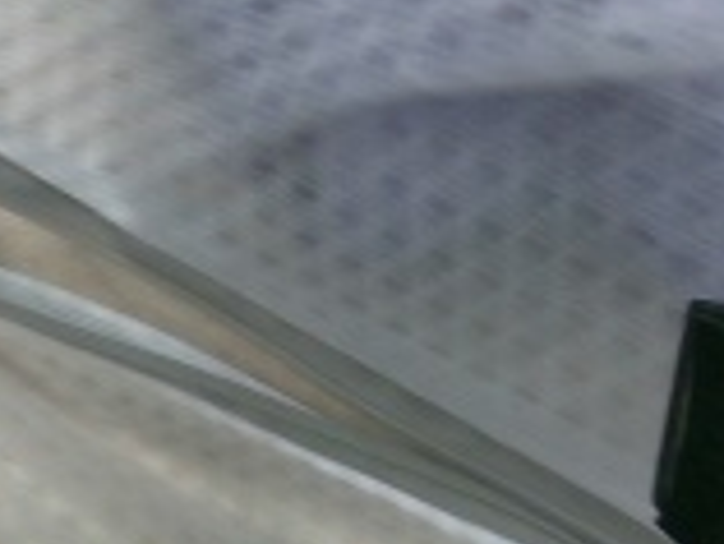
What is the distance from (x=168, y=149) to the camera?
0.173 metres

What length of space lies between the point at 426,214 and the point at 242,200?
0.031m

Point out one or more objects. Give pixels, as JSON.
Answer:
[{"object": "mesh bag", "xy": [528, 71]}, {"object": "bent grey band", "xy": [200, 380]}]

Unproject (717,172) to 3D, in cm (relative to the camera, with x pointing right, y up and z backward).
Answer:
(5.5, 1.6, -17.8)

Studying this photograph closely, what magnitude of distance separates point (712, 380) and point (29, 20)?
0.422 feet

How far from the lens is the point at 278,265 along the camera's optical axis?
0.568ft

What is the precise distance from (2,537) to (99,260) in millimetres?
51

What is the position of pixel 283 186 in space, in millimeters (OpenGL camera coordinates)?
(-14, 15, -173)

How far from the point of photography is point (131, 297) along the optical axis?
0.173 m

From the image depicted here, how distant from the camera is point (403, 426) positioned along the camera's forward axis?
0.173 m

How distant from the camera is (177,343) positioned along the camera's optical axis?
173 millimetres

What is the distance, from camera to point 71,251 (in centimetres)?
17.4

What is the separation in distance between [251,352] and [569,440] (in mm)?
53

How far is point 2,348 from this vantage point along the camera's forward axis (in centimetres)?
16.8

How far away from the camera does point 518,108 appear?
6.89 inches
